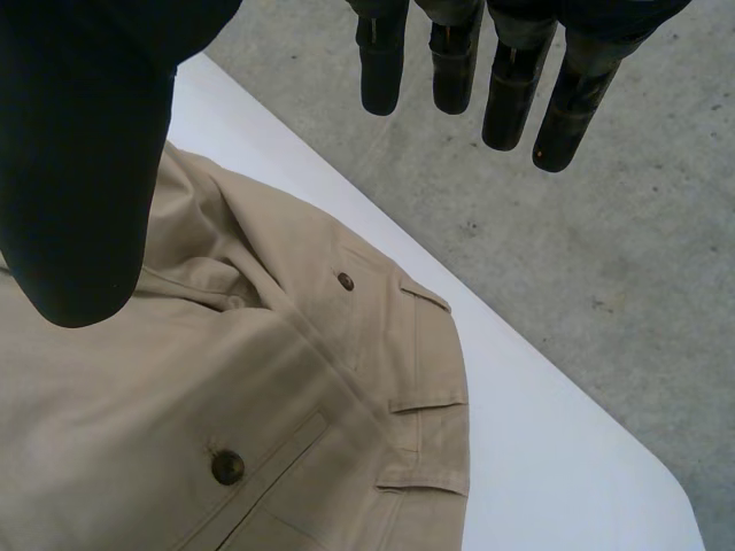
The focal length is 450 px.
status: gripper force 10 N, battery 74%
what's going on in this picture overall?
a tan garment with buttons and fabric loops is lying on a smooth white surface, with a grey floor visible beyond the edge. black gripper parts stick into the view from the top and the left. nothing seems to be holding the garment right now.

How far away does the dark button at column 227, row 466 sit from the point where this was shot?
0.220 meters

Please report the distance between the lens and the spot at column 546, row 528.
0.386 meters

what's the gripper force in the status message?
the gripper force is 10 N.

Estimate the camera's range to the spot at column 186, row 478.
0.206 meters

In this picture, how far from the camera is the spot at column 510, row 268?
0.665 meters

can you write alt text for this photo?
a tan buttoned garment lies on a white surface beneath a robot's black fingers.

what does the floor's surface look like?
mottled grey with small dark specks

